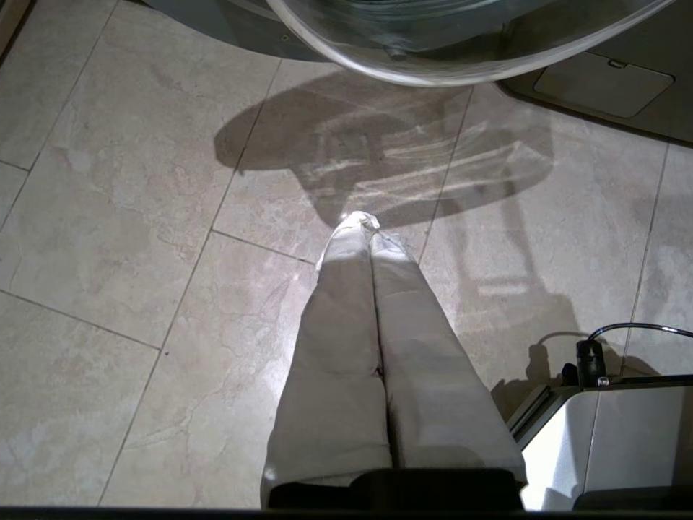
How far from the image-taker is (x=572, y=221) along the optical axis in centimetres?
76.5

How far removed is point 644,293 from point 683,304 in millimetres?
59

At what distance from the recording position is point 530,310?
28.76 inches

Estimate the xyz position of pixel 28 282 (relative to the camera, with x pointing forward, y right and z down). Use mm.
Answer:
(715, -507, 36)

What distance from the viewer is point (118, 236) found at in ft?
2.42

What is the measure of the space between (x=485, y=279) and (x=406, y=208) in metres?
0.17

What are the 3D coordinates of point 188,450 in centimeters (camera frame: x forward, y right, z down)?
(66.9, -23.3, 27.9)

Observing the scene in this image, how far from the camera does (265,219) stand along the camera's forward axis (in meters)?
0.75

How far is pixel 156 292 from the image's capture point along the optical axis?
0.72 m

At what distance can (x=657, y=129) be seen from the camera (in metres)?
0.77

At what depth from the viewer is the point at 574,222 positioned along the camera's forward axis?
76.5 cm

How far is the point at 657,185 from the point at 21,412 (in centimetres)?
106.5

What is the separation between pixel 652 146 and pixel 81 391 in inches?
39.18

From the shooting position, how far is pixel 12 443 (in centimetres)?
66.7

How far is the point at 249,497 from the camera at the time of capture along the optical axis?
0.66 meters

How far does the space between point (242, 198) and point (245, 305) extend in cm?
17.5

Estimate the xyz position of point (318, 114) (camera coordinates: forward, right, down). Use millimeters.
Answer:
(799, -49, -248)

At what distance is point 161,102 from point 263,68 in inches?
7.34
